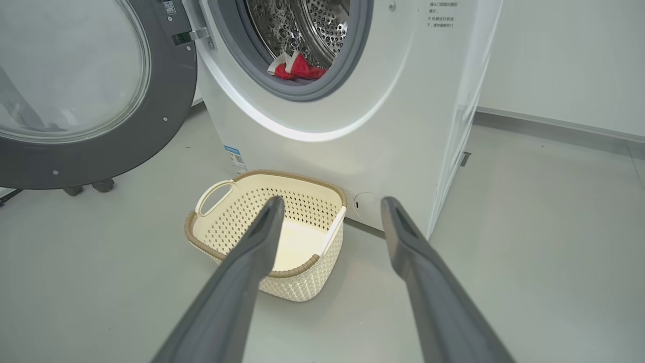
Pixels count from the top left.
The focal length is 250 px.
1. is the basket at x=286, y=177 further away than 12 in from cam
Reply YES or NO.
YES
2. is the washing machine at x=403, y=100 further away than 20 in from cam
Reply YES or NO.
NO
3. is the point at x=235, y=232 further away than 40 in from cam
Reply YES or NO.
NO
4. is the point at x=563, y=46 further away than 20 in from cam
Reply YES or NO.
YES
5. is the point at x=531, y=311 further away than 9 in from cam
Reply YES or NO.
YES
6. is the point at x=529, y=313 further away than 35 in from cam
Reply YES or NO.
NO
